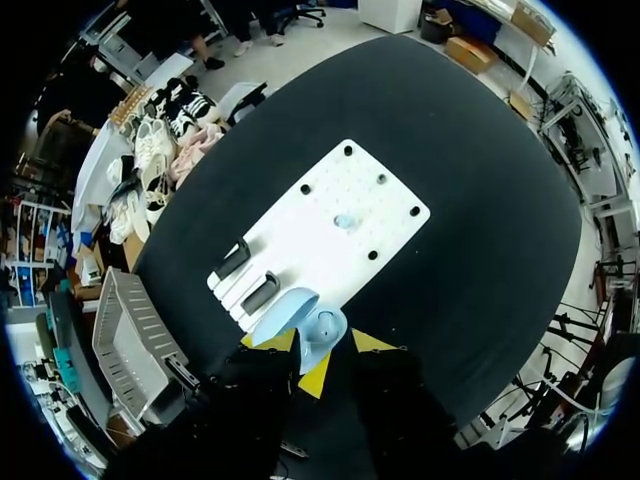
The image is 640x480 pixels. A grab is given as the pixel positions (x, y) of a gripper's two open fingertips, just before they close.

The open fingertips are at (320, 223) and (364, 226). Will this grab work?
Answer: Yes

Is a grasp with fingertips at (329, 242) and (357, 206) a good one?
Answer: Yes

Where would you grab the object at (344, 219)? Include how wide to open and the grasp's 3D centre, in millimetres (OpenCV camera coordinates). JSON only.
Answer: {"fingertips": [[342, 239], [343, 211]], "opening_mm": 35, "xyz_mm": [22, -32, 257]}

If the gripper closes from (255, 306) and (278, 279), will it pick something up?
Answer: No

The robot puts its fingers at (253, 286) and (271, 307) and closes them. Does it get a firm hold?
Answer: Yes

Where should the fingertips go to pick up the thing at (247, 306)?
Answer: [[255, 280], [277, 305]]

